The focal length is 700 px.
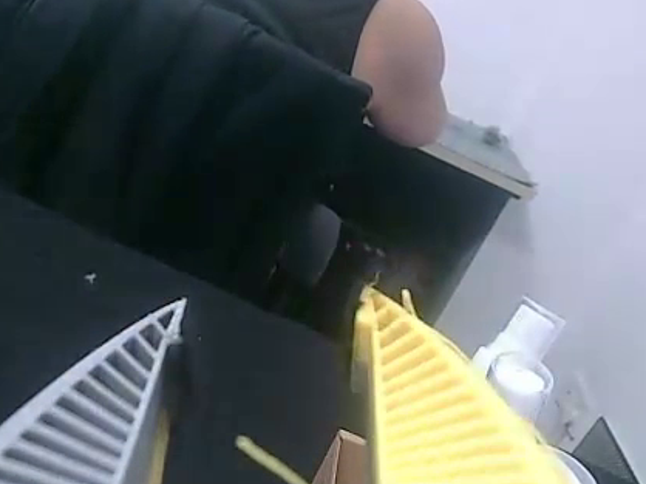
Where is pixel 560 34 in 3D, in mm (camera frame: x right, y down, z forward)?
(556, -488, 1676)

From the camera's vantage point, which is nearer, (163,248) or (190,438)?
(190,438)

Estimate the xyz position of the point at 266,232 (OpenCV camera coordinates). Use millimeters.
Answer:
(-50, -8, 617)

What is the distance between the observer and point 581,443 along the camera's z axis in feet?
4.84

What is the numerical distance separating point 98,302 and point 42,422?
318 mm

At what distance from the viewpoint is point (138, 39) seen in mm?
483

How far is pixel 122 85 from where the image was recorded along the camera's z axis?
491 mm

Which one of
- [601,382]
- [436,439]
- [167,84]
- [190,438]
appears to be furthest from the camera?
[601,382]

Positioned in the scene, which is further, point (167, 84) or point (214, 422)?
point (167, 84)

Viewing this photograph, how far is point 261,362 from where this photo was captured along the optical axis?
1.386 feet

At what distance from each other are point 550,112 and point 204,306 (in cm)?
144.5

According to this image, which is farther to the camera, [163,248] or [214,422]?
[163,248]

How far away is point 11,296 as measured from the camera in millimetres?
365

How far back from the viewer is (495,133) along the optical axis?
69.09 inches

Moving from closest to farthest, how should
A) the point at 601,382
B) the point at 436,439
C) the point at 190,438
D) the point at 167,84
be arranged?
the point at 436,439
the point at 190,438
the point at 167,84
the point at 601,382

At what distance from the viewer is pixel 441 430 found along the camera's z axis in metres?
0.10

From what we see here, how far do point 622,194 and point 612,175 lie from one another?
0.05 meters

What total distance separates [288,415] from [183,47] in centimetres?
26.5

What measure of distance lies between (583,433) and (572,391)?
4.62 inches

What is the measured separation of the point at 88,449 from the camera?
0.09m

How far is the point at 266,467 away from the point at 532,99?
1.53 meters

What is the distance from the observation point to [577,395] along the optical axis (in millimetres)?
1553

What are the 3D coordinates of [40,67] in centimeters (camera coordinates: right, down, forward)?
(-20.2, -12.5, 48.4)
